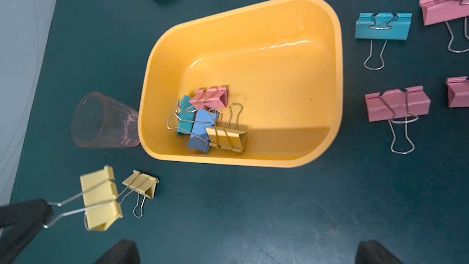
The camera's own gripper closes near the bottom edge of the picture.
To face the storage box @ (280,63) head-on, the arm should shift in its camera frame up.
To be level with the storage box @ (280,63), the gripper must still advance 9.5 in.
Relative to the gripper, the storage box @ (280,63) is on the right.
